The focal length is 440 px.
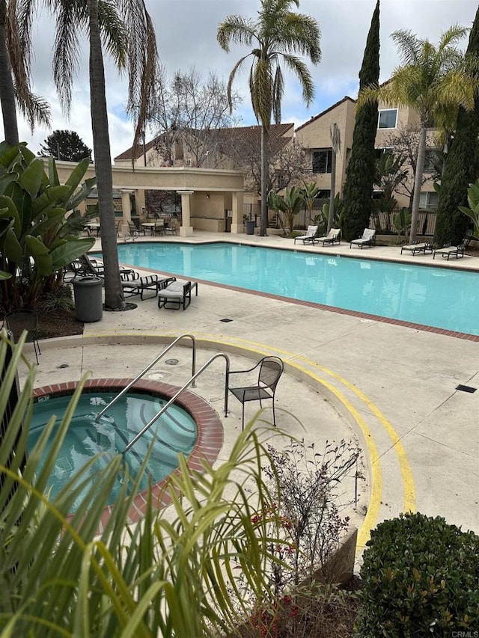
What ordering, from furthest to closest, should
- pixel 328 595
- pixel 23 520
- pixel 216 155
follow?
pixel 216 155
pixel 328 595
pixel 23 520

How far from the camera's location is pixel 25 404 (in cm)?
134

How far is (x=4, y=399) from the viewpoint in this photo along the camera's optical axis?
1.31m

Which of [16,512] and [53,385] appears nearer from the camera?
[16,512]

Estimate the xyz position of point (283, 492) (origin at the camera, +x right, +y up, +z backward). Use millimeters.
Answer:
(367, -1457, -3697)

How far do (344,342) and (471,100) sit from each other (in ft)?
60.5

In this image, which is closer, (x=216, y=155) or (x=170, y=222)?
(x=170, y=222)

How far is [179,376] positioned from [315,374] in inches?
96.1

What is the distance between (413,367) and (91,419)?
570cm

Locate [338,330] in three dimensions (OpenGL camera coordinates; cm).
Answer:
(232, -28, -1032)

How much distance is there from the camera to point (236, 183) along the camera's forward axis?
32.8 m

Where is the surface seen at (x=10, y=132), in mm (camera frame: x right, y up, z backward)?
(-5799, 4727, -11180)

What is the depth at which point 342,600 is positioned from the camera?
8.95 ft

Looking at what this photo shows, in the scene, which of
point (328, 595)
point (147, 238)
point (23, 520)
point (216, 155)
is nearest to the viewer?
point (23, 520)

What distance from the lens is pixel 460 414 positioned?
21.1 feet

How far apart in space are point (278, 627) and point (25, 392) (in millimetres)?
2301

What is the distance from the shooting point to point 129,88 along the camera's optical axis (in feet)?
37.1

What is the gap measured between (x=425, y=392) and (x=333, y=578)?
15.5ft

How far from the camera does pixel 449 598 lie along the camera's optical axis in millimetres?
2311

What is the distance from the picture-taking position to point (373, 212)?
2898cm

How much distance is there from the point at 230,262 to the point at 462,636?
842 inches

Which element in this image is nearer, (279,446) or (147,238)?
(279,446)

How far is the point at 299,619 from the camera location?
2.76 meters
